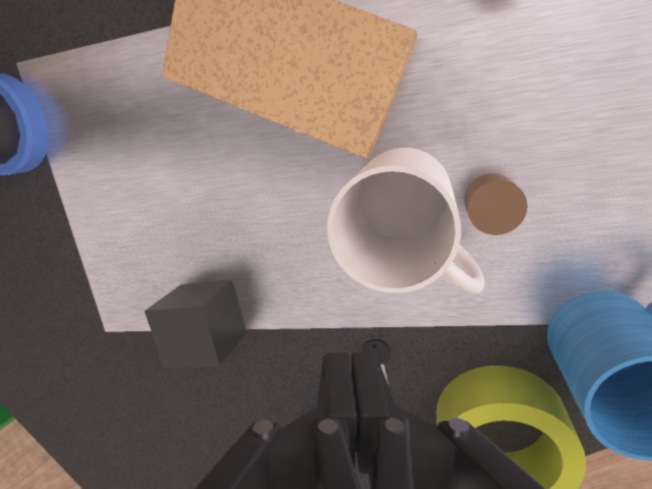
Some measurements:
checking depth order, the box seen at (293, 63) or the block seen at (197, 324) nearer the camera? The box.
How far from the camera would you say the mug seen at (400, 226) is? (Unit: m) ~0.330 meters.
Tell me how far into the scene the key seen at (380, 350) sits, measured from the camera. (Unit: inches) ~14.6 inches.
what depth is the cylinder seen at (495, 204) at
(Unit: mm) ~281 millimeters.
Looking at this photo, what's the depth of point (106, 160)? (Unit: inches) ~14.9 inches.
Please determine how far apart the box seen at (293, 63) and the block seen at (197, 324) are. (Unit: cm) ~21.5 centimeters.
